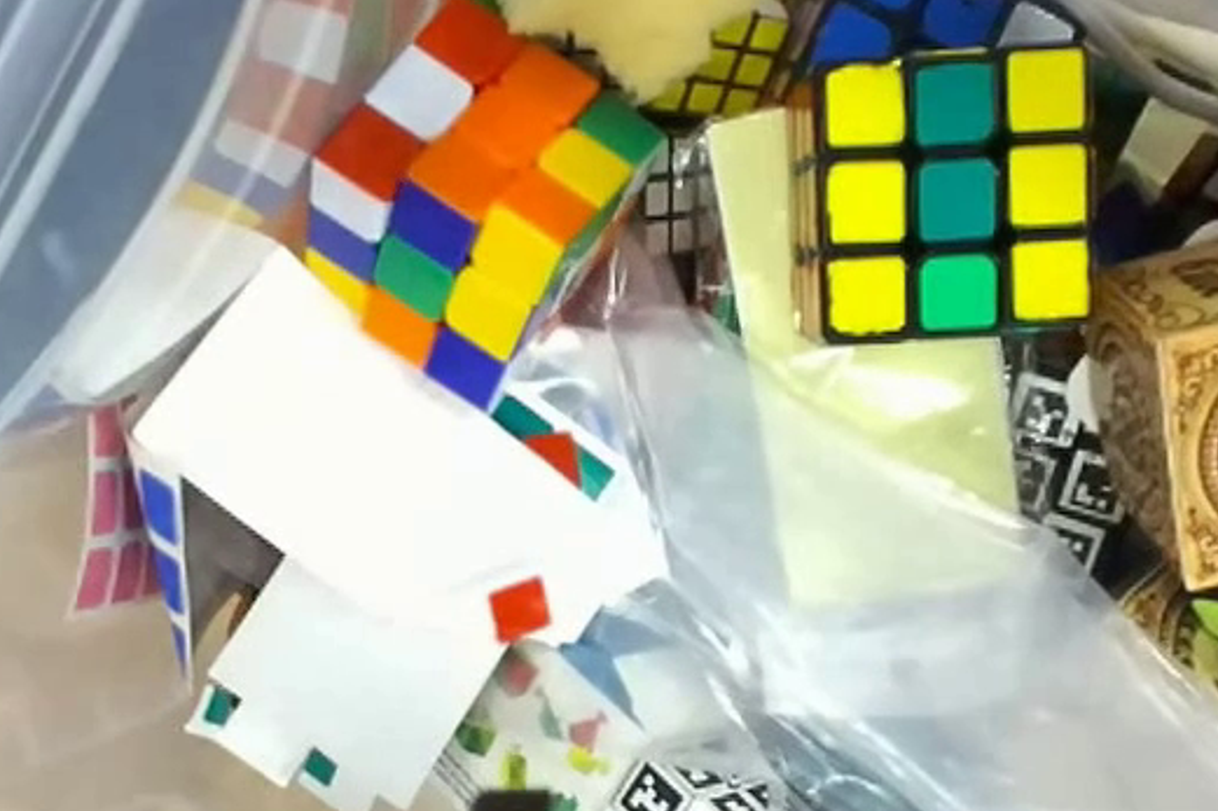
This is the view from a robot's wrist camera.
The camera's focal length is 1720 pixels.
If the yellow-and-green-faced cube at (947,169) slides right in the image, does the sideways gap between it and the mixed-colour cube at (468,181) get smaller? no
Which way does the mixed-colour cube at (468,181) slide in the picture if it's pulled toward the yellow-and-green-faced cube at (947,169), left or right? right
